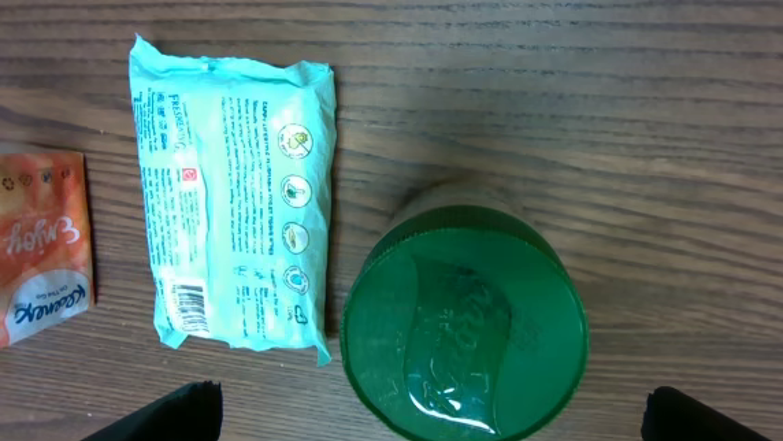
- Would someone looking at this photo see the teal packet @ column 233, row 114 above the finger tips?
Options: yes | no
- yes
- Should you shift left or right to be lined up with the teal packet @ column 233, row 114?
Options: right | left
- left
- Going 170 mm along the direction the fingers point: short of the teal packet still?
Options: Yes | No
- No
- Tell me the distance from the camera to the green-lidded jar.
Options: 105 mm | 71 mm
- 105 mm
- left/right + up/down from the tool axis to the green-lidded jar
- 7 mm right; 10 mm up.
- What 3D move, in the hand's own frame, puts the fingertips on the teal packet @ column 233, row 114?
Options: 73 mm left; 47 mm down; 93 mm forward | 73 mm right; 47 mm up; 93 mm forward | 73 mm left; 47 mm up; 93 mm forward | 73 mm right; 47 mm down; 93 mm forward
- 73 mm left; 47 mm up; 93 mm forward
